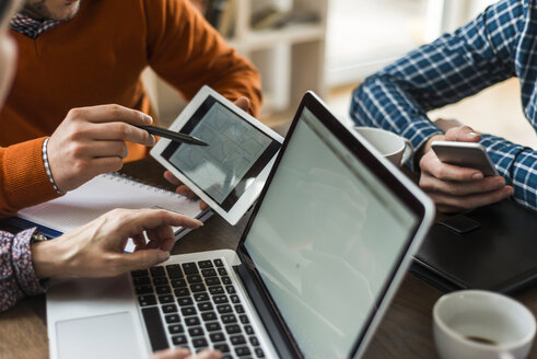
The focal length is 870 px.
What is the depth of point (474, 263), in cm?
112.0
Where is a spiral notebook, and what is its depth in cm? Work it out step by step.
Pixel: (105, 201)
Edges: (9, 219), (208, 210)
Span in pixels = sqrt((208 - 9)^2 + (219 - 210)^2) = 199 px
True span ≈ 29.2 cm
Depth = focal length * true span / span in pixels = 870 * 29.2 / 199 = 127.7 cm
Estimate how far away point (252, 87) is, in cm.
163.7
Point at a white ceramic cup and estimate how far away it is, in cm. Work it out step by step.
Pixel: (387, 143)
Edges: (355, 126), (409, 157)
Span in pixels = sqrt((409 - 355)^2 + (157 - 126)^2) = 62 px
True span ≈ 9.2 cm
Depth = focal length * true span / span in pixels = 870 * 9.2 / 62 = 129.1 cm
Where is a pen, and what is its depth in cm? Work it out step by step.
Pixel: (173, 135)
Edges: (136, 126), (208, 145)
Span in pixels = sqrt((208 - 136)^2 + (145 - 126)^2) = 74 px
True span ≈ 10.9 cm
Depth = focal length * true span / span in pixels = 870 * 10.9 / 74 = 128.1 cm
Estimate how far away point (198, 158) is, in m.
1.304
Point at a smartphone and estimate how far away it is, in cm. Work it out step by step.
Pixel: (465, 155)
Edges: (431, 143), (497, 172)
Span in pixels = sqrt((497 - 431)^2 + (172 - 143)^2) = 72 px
True span ≈ 9.9 cm
Depth = focal length * true span / span in pixels = 870 * 9.9 / 72 = 119.6 cm
